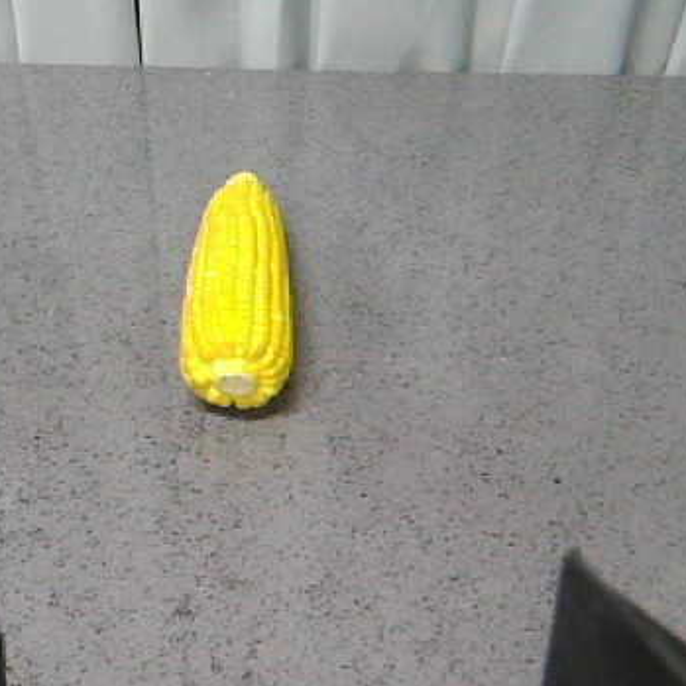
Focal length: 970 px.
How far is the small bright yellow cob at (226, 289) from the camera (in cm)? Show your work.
Physical span ≈ 4.9 cm
Edge pixels: (185, 289), (289, 289)
Span in the image = 289 − 185 = 104 px
Distance from the camera = focal length × physical span ÷ span in the image = 970 × 4.9 ÷ 104 = 45.7 cm
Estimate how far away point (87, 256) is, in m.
0.536
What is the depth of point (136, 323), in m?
0.493
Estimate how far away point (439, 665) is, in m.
0.346
